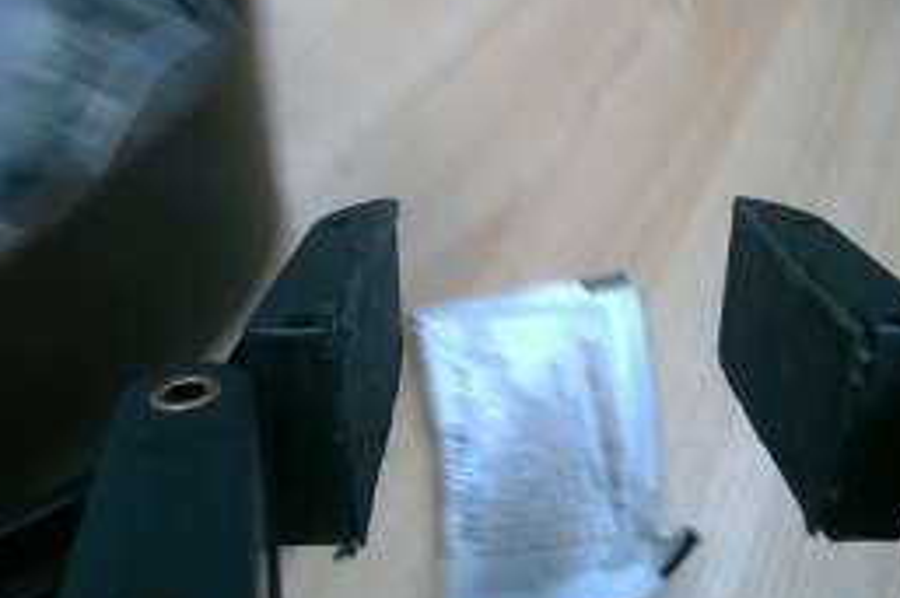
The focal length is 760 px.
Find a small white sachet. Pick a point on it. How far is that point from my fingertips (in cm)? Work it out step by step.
Where the fingertips would meet: at (584, 323), depth ≈ 11.2 cm
Small white sachet: at (558, 543), depth ≈ 13.9 cm
Forward = object depth − fingertip depth = 13.9 − 11.2 = 2.7 cm
Right of the fingertips ≈ -0.2 cm
Down from the fingertips ≈ 4.2 cm
Distance = √(forward² + right² + down²) = √(2.7² + (-0.2)² + 4.2²) = 5.0 cm
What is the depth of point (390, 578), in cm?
13.2
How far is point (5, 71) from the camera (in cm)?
11.1
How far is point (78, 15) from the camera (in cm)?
11.7
